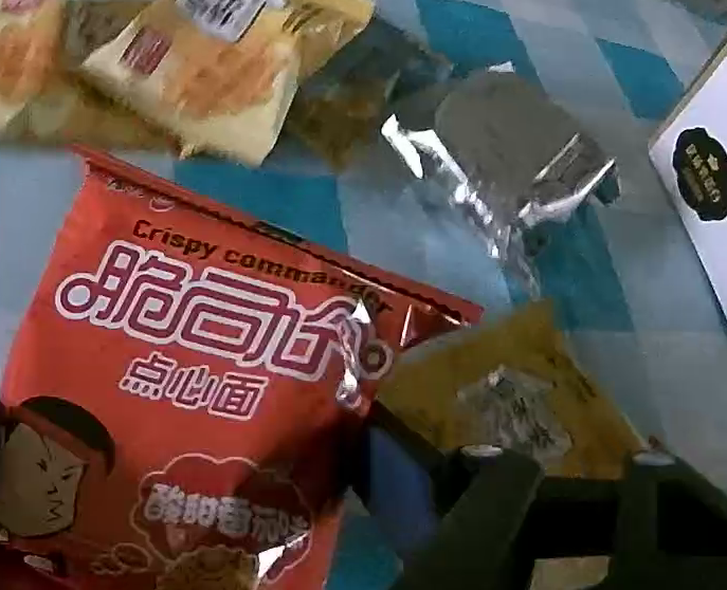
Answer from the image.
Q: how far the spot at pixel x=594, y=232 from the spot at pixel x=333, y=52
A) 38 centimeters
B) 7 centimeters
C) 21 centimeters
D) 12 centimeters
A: D
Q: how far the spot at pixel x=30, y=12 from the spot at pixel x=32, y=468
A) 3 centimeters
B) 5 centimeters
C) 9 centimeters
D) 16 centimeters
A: D
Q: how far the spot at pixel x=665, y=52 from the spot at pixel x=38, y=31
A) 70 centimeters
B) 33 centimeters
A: B
